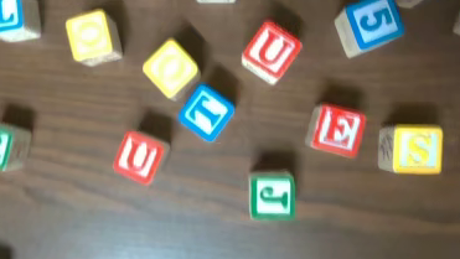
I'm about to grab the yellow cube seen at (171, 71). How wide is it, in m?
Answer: 0.034 m
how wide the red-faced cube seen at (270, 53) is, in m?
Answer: 0.029 m
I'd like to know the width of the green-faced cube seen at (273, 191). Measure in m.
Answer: 0.030 m
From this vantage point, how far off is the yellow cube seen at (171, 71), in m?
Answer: 0.282 m
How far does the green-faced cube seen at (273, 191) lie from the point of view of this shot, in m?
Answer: 0.279 m
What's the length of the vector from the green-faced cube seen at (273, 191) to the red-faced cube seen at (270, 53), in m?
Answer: 0.094 m
